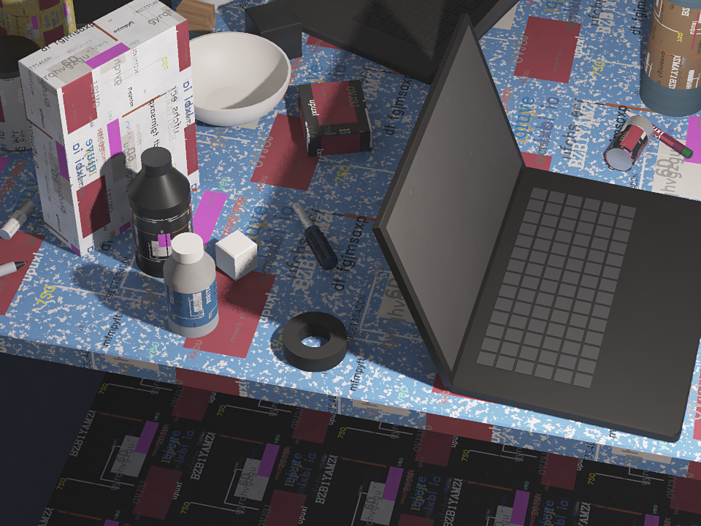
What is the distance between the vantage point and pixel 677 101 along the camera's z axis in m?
1.900

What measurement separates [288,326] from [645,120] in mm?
489

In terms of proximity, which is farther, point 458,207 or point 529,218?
point 529,218

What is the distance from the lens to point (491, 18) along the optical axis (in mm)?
1832

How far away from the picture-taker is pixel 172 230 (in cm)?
168.3

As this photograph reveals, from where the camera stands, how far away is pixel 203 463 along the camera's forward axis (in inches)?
107.82

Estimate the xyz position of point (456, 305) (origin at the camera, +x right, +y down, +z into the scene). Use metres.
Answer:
(0.103, 0.041, 1.636)

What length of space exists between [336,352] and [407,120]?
0.378 m

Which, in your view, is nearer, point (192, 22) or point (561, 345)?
point (561, 345)

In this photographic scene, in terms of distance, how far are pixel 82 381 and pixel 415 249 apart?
130.8 centimetres

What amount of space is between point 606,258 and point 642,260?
0.037 m

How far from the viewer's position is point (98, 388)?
2.846m

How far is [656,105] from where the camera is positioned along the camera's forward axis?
75.38 inches

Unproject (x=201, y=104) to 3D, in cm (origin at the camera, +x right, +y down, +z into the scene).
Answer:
(-16.9, -18.0, 191.8)

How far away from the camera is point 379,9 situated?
6.674 feet

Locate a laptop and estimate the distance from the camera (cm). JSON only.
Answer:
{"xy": [539, 267], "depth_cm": 172.4}

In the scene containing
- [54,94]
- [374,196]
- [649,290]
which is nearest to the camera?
[54,94]

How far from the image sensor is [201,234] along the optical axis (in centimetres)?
177.3
